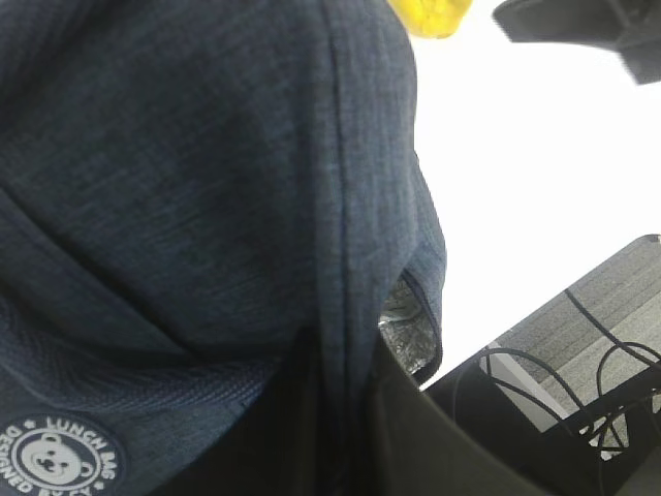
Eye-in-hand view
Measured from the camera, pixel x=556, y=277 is 39.8 centimeters away.
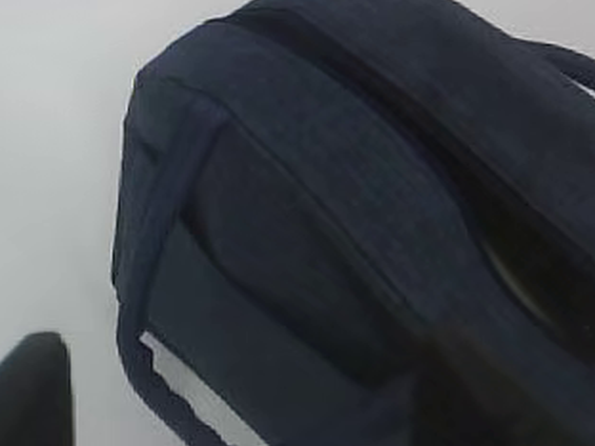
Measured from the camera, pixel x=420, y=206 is 29.6 centimeters away.
